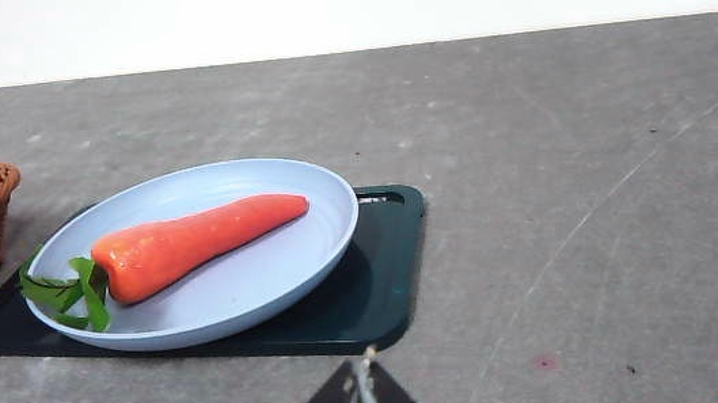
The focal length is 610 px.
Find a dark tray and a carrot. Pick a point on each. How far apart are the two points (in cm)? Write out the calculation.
Dark tray: pixel (359, 308), depth ≈ 33.0 cm
Carrot: pixel (145, 257), depth ≈ 34.2 cm
Gap in the image plane ≈ 12.2 cm
Depth gap = 34.2 - 33.0 = 1.2 cm
Distance = √(gap in the image plane² + depth gap²) = √(12.2² + 1.2²) = 12.3 cm
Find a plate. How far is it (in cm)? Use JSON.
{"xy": [254, 281], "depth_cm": 36.0}
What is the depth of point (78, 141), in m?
0.625
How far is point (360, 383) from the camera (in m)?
0.116
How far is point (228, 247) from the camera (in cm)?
38.1
